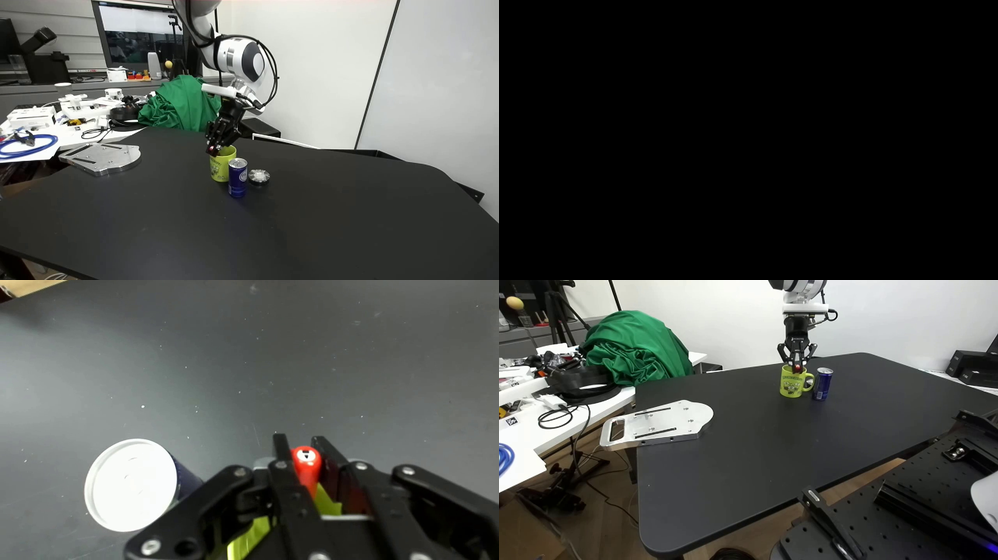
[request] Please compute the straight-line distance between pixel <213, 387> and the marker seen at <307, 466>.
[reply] Around 0.177 m.
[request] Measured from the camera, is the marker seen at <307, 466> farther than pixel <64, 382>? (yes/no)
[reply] no
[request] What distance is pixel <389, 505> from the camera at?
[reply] 0.093 m or so.
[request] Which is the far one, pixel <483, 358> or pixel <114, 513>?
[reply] pixel <483, 358>
